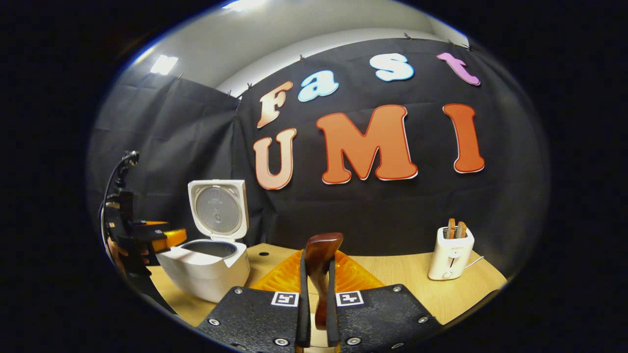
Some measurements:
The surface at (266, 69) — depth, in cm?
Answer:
111.3 centimeters
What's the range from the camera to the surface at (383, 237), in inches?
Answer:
23.1 inches
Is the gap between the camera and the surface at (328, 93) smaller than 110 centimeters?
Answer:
Yes
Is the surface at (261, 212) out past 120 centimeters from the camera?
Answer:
No
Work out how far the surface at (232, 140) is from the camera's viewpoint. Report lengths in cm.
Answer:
115.9 centimeters
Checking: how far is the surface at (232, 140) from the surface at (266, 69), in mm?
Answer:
877 millimeters
